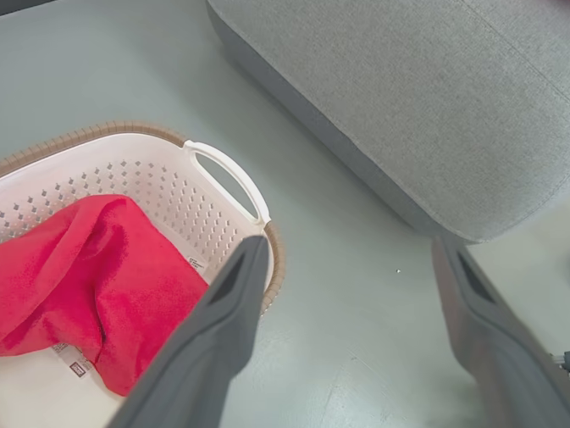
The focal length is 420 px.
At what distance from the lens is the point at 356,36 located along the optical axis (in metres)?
0.453

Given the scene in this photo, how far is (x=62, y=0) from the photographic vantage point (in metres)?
0.677

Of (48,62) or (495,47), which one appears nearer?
(495,47)

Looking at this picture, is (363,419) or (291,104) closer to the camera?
(363,419)

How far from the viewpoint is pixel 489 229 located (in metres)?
0.497

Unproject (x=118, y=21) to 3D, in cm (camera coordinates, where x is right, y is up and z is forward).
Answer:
(-26.0, 30.3, 69.2)

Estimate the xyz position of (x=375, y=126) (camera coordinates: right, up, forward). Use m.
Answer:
(0.111, 0.107, 0.507)

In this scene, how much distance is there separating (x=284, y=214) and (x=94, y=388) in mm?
293

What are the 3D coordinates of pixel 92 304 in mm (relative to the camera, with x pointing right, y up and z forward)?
(-172, -82, 417)

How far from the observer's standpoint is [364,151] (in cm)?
54.8

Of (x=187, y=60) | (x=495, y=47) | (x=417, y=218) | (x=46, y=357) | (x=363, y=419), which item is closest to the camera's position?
(x=495, y=47)

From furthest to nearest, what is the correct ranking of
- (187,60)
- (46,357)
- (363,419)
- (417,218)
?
1. (187,60)
2. (417,218)
3. (363,419)
4. (46,357)

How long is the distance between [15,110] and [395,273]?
1.776ft

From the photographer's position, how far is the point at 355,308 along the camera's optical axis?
1.843ft

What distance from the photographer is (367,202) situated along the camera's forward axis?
0.652 meters

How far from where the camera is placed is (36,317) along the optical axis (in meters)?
0.382

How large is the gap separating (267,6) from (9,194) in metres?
0.344

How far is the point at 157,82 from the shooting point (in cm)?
65.3

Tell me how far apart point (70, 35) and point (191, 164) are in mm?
377

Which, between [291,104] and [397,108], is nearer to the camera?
[397,108]

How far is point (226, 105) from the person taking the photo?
66.8 cm

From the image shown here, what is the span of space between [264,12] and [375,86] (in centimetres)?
17.8

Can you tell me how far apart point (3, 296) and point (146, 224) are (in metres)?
0.115
